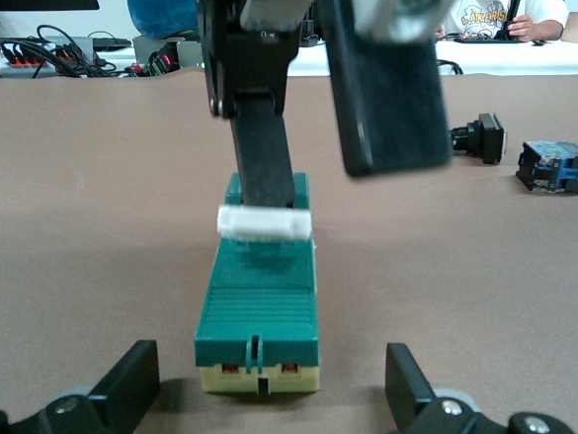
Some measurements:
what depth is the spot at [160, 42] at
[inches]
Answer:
31.9
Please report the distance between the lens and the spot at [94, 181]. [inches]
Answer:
12.2
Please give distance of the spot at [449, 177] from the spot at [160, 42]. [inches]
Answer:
28.4
